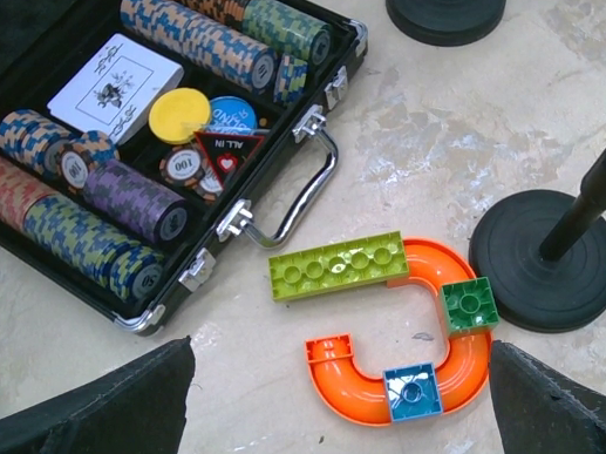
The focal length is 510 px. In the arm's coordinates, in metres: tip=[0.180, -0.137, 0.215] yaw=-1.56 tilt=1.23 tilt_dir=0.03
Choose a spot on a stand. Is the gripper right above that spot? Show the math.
Stand: pixel (444, 12)
Where the gripper would land: (364, 417)
Offset right in the picture ≈ 0.071 m
Offset up in the picture ≈ 0.344 m
Picture right, in the arm's axes = (cos(yaw), sin(yaw)) = (cos(-1.56), sin(-1.56)) = (0.011, -1.000)
Picture up, in the arm's axes = (-sin(yaw), cos(yaw)) = (1.000, 0.011)
Move = offset right * picture right + offset up * picture up = 0.071 * (0.011, -1.000) + 0.344 * (1.000, 0.011) = (0.345, -0.067) m
New position = tip + move = (0.180, -0.137) + (0.345, -0.067) = (0.525, -0.204) m
Length of the move = sqrt(0.345^2 + (-0.067)^2) = 0.351 m
Lined up (within 0.02 m)? 0.351 >= 0.02, so no
